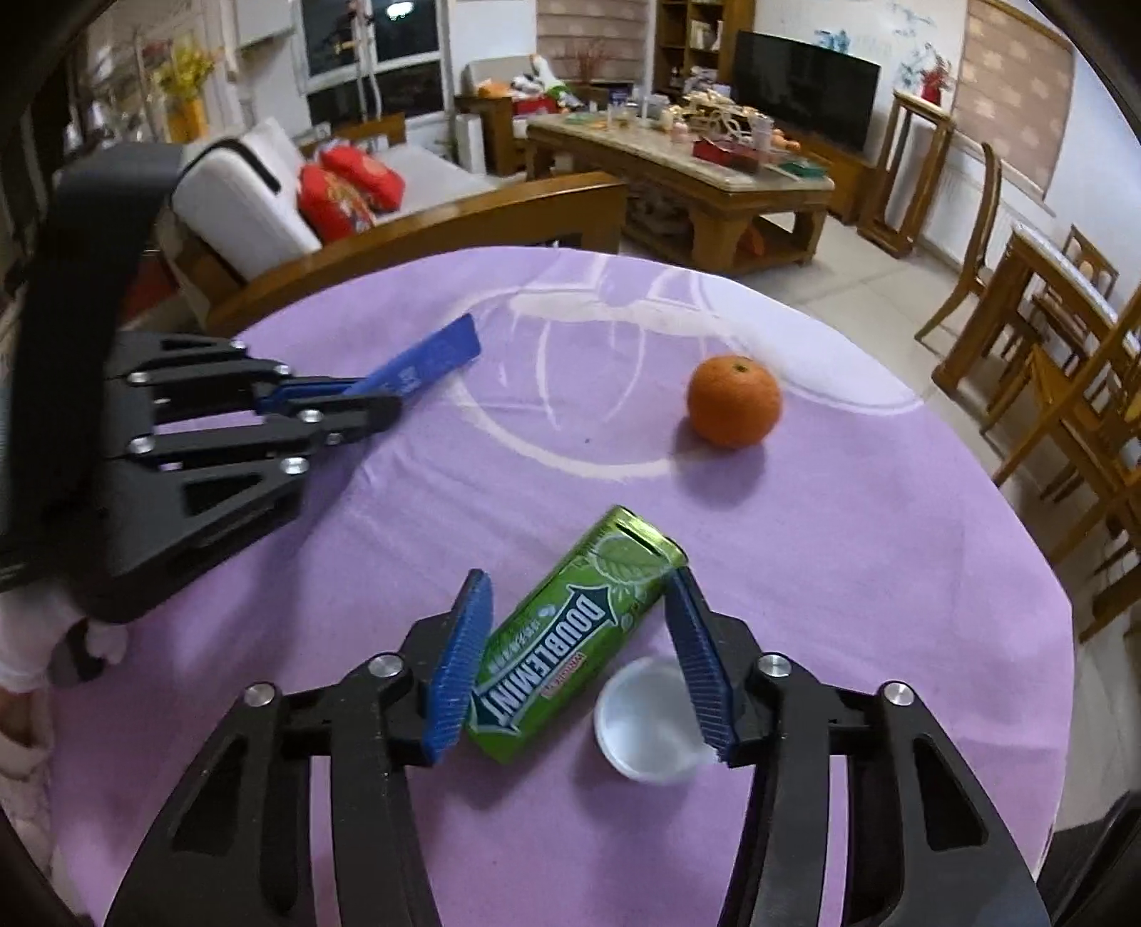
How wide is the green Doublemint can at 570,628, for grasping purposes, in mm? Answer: 29mm
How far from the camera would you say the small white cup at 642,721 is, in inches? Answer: 4.2in
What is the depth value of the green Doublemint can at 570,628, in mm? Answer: 113mm
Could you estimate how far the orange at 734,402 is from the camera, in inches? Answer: 5.9in
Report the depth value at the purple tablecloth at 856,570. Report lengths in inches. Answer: 5.4in
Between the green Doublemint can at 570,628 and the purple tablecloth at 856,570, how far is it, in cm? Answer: 10.9cm
